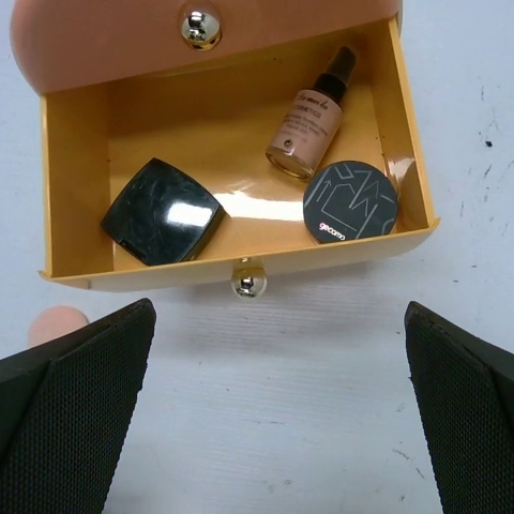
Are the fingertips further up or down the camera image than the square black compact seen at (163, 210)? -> In the camera image, the fingertips appear further down.
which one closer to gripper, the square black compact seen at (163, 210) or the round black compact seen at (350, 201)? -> The round black compact.
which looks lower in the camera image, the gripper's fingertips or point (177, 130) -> The gripper's fingertips are lower in the camera image.
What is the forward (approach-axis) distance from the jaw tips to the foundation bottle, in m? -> I'd say 0.176 m.
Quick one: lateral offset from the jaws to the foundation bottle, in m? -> It comes to 0.015 m to the right.
